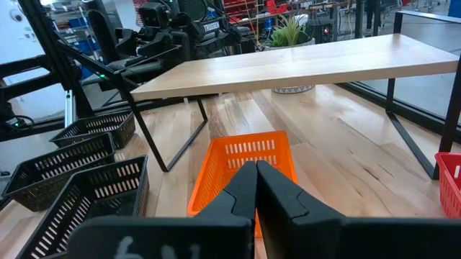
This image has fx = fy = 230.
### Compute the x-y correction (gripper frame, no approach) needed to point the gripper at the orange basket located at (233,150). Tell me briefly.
Shift 0.8 cm to the left and 10.3 cm down.

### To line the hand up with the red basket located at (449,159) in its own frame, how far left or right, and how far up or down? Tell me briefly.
You'd move 22.3 cm to the right and 6.0 cm down.

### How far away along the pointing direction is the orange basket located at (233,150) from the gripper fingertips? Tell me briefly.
Around 23.7 cm forward.

